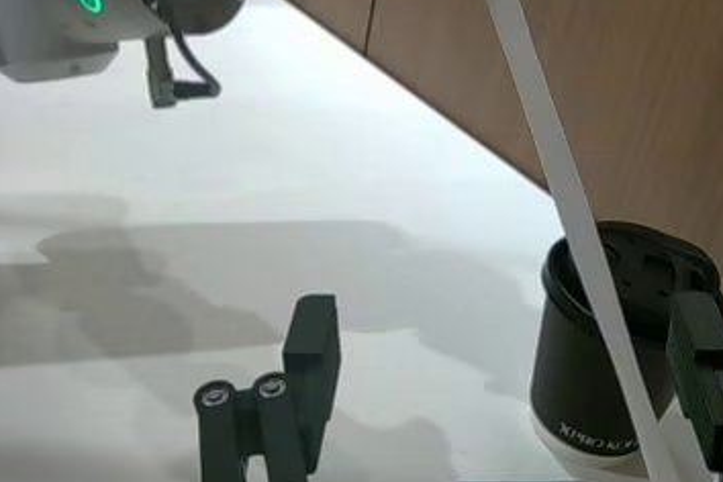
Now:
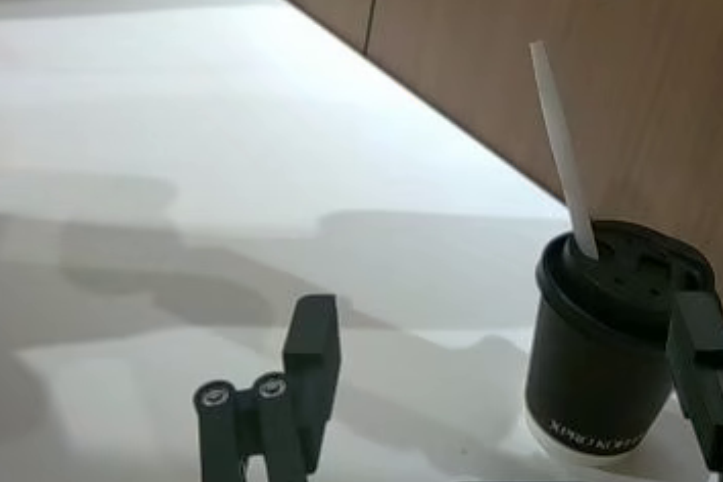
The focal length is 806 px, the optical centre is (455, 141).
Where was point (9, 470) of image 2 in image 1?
[10, 470]
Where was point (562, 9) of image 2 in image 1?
[562, 8]
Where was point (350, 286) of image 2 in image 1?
[350, 286]
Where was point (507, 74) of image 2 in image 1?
[507, 74]
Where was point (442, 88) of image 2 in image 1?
[441, 88]
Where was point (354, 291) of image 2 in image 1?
[355, 290]
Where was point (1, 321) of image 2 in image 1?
[1, 321]
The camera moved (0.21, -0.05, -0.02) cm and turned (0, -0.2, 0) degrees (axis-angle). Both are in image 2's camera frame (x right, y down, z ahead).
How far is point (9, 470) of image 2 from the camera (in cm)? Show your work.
Match in image 1: (10, 470)
Lens distortion: small
Corrected for the turn = (10, 470) rotated by (0, 0.2, 0) degrees = (14, 469)
Disparity in x = 14 - 9 = 5 px, too small to triangulate
Depth: about 34.7 cm
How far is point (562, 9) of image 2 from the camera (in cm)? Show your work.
Match in image 1: (562, 8)
Lens distortion: small
Corrected for the turn = (562, 8) rotated by (0, 0.2, 0) degrees = (565, 8)
Disparity in x = 565 - 562 = 3 px, too small to triangulate
Depth: about 60.1 cm
